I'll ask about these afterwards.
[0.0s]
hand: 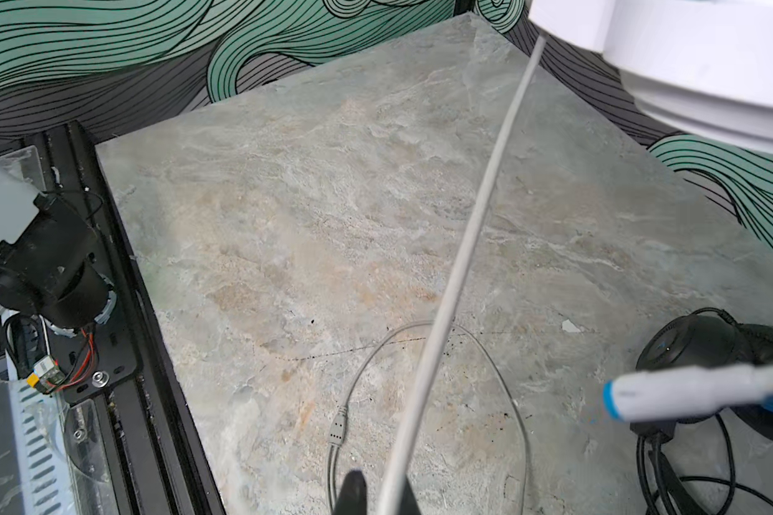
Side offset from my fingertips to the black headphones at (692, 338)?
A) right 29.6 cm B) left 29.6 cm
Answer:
A
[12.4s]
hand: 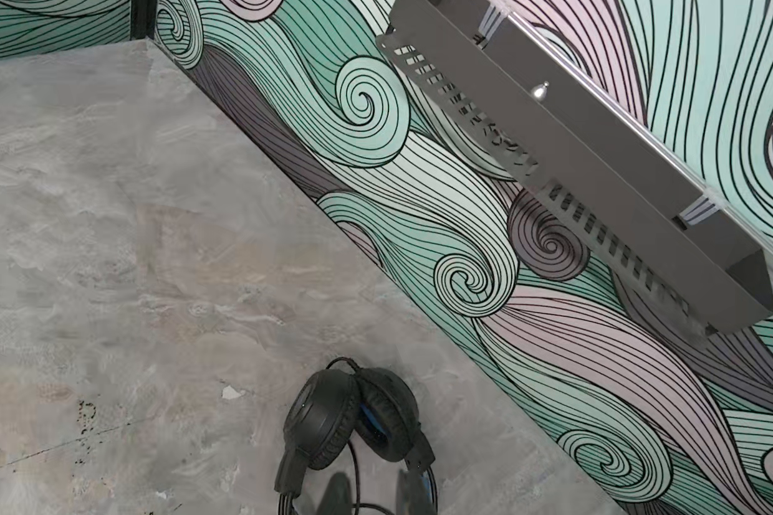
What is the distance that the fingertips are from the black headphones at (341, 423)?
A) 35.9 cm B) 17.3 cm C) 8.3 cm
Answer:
A
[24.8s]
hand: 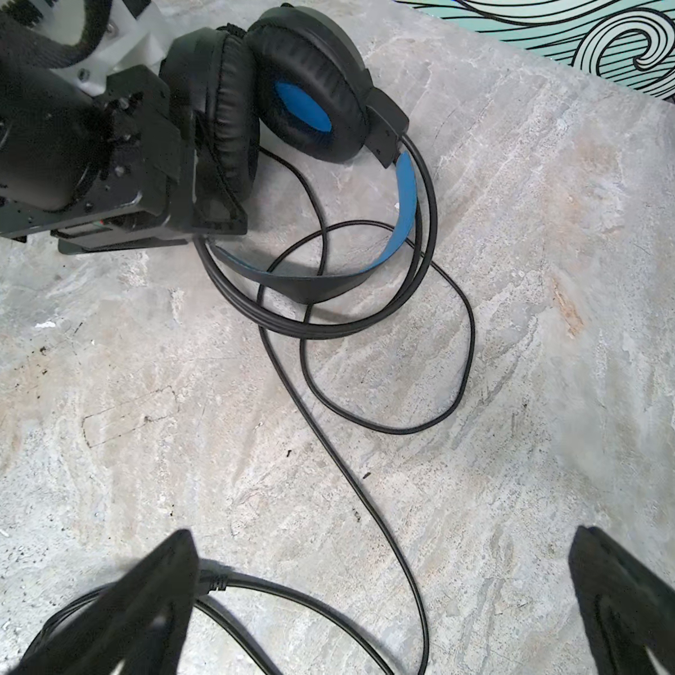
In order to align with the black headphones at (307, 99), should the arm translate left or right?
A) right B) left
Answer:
B
